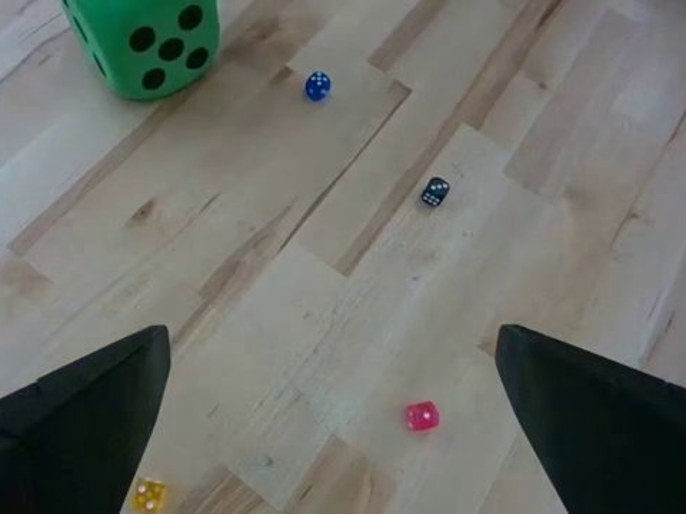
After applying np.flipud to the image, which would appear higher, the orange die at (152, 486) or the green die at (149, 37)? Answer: the orange die
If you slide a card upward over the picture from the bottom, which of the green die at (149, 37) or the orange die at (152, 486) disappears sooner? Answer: the orange die
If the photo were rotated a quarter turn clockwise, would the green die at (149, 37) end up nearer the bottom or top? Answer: top
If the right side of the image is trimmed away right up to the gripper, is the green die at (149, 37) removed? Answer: no
